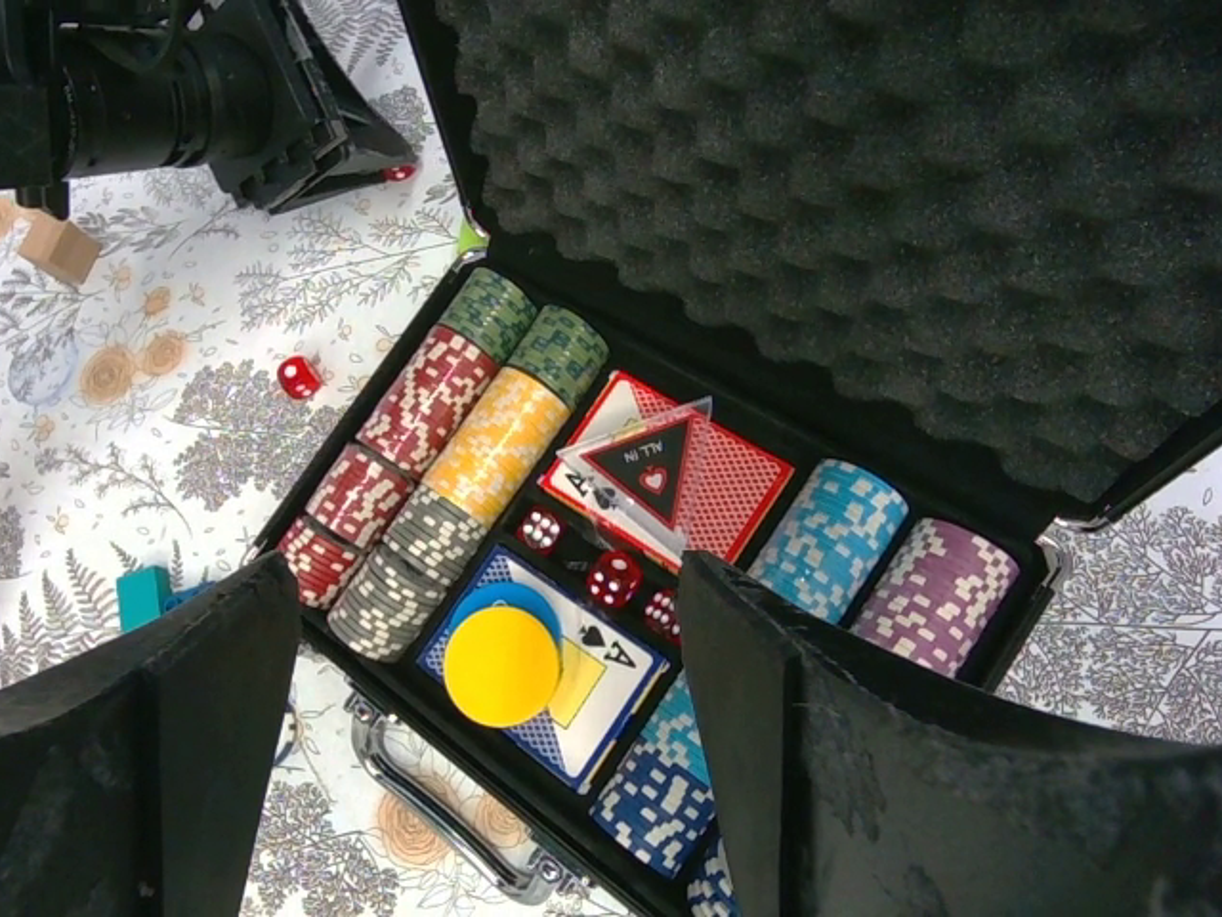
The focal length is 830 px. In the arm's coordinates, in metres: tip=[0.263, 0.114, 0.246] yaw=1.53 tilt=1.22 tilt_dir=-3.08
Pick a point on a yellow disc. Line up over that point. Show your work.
Yellow disc: pixel (503, 654)
Going straight down, the gripper lands at: (639, 671)
Offset right in the picture: about -0.055 m
Offset up in the picture: about 0.008 m
Picture right, in the arm's axes = (cos(yaw), sin(yaw)) = (cos(1.53), sin(1.53)) = (0.041, 0.999)
Picture up, in the arm's axes = (-sin(yaw), cos(yaw)) = (-0.999, 0.041)
Move = offset right * picture right + offset up * picture up = -0.055 * (0.041, 0.999) + 0.008 * (-0.999, 0.041) = (-0.010, -0.055) m
New position = tip + move = (0.263, 0.114) + (-0.010, -0.055) = (0.253, 0.059) m
Length of the move = sqrt((-0.010)^2 + (-0.055)^2) = 0.056 m
Lined up to begin with (within 0.02 m)? 0.056 >= 0.02, so no
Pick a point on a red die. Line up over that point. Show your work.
Red die: pixel (615, 577)
Going straight down, the gripper lands at: (639, 671)
Offset right in the picture: about -0.008 m
Offset up in the picture: about 0.040 m
Picture right, in the arm's axes = (cos(yaw), sin(yaw)) = (cos(1.53), sin(1.53)) = (0.041, 0.999)
Picture up, in the arm's axes = (-sin(yaw), cos(yaw)) = (-0.999, 0.041)
Move = offset right * picture right + offset up * picture up = -0.008 * (0.041, 0.999) + 0.040 * (-0.999, 0.041) = (-0.040, -0.006) m
New position = tip + move = (0.263, 0.114) + (-0.040, -0.006) = (0.223, 0.108) m
Length of the move = sqrt((-0.040)^2 + (-0.006)^2) = 0.040 m
Lined up to begin with (within 0.02 m)? 0.040 >= 0.02, so no
